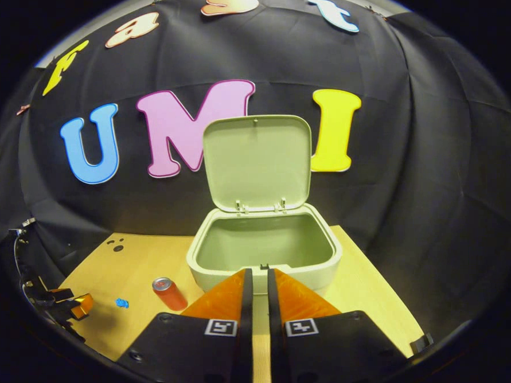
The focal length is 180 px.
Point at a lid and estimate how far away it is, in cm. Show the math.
Position in the image: (256, 147)
Edges: (205, 166), (310, 160)
Span in pixels = √((310 - 205)² + (166 - 160)²) = 105 px
True span ≈ 18.8 cm
Depth = focal length · true span / span in pixels = 180 · 18.8 / 105 = 32.2 cm
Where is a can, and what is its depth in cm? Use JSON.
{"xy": [167, 292], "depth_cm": 34.0}
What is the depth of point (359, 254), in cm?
51.2
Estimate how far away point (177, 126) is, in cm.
45.9
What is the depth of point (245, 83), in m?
0.41
